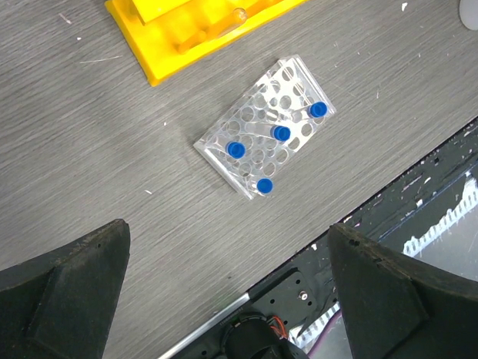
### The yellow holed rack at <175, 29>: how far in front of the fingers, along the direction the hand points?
Approximately 214 millimetres

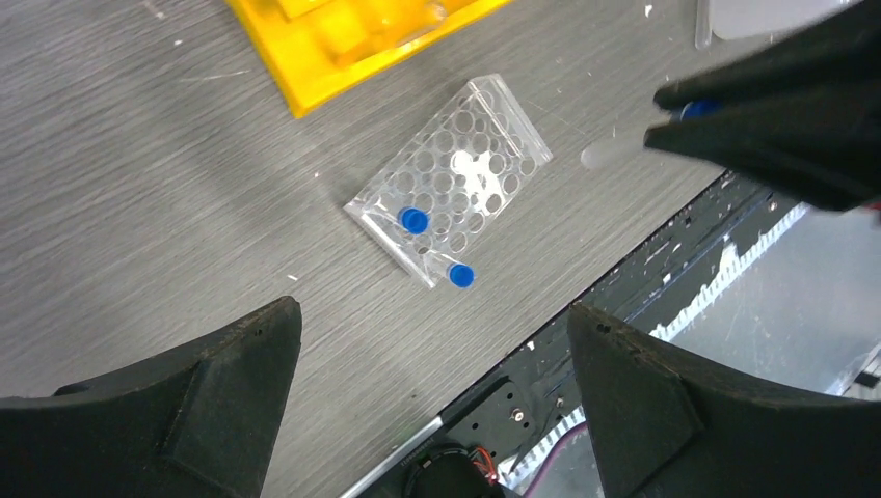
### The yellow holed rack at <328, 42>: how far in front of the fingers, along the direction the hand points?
Approximately 181 millimetres

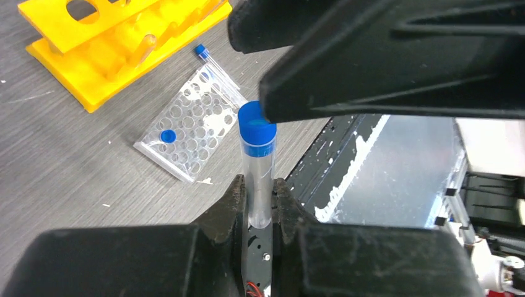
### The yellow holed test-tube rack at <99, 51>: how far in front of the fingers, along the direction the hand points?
Approximately 177 millimetres

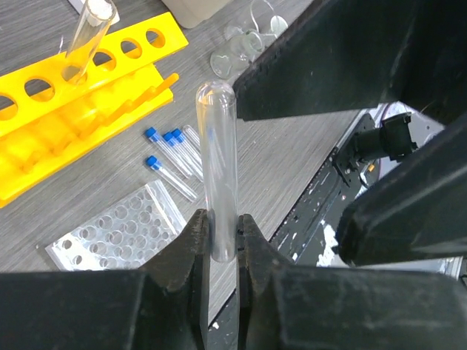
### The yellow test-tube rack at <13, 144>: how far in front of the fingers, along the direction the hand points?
Approximately 137 millimetres

